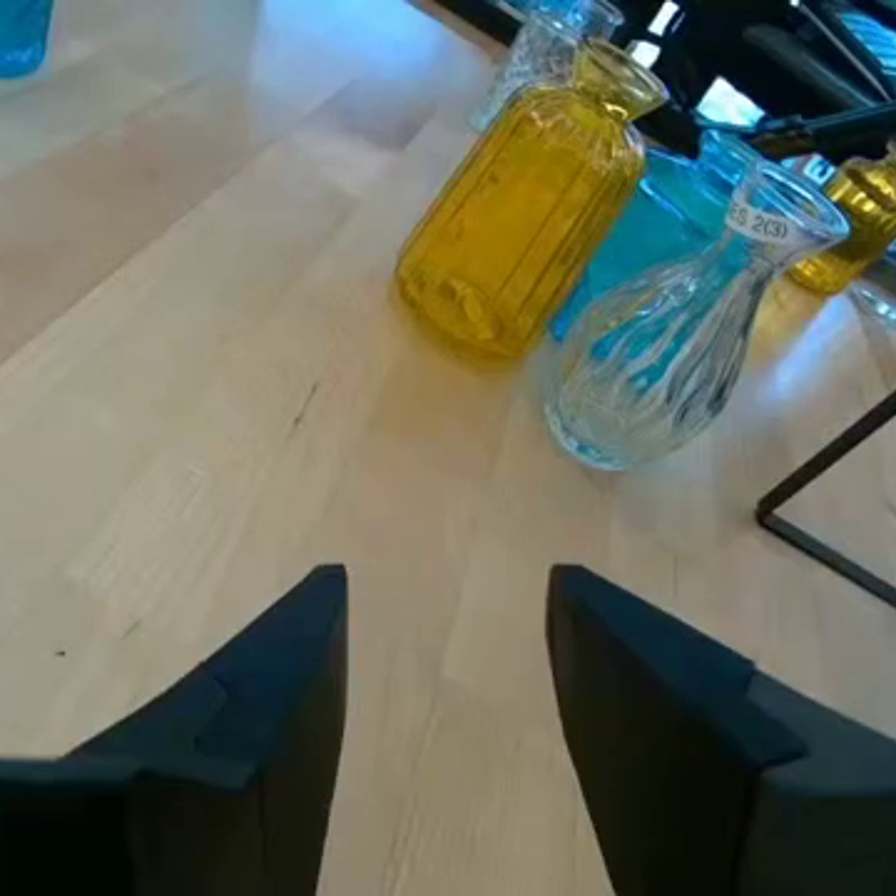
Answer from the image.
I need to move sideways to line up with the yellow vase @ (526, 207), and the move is 4.3 cm to the right.
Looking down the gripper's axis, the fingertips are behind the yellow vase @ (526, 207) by 19.4 cm.
